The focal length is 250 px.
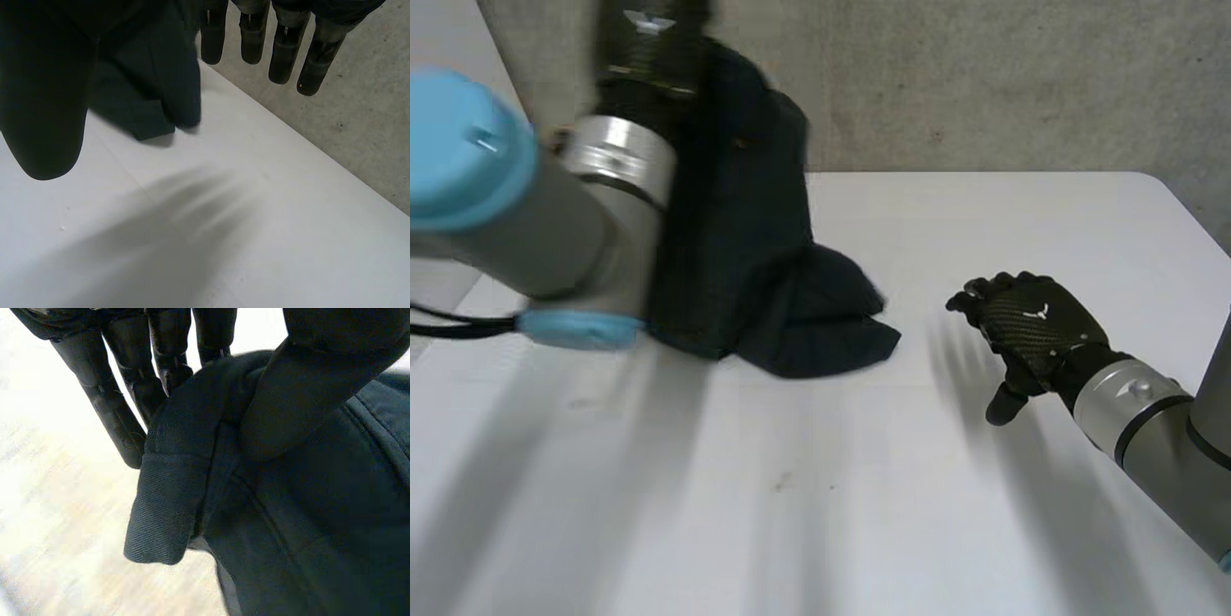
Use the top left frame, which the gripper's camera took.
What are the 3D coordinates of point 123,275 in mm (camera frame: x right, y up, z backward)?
(-52, -81, -165)

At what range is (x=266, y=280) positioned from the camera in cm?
21.4

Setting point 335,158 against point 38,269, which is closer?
point 38,269

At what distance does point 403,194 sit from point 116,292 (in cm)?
65.2

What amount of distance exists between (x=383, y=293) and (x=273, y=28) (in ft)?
2.04

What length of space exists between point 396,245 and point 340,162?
264 mm

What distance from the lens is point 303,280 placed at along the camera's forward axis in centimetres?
23.5

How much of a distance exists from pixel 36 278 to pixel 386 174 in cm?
67.8

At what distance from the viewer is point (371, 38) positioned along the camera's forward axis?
55.1cm

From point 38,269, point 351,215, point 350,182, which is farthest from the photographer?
point 350,182

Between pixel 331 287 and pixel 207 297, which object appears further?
pixel 331 287

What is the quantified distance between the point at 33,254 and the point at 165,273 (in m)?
0.08

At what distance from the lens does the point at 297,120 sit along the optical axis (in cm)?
67.3

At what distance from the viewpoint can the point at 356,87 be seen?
583 millimetres

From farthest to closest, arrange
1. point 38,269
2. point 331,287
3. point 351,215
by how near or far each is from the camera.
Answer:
point 351,215
point 331,287
point 38,269

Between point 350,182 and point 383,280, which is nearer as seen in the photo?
point 383,280

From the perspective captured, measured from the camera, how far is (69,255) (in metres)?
0.16

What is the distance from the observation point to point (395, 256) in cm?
36.3

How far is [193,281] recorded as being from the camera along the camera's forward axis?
18.3 cm

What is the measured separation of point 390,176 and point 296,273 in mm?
483

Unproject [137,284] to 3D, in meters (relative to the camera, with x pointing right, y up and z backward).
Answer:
(-0.043, -0.086, -0.164)

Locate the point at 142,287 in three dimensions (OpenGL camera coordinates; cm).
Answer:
(-3.9, -8.8, -16.3)

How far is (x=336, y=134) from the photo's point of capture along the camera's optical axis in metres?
0.62
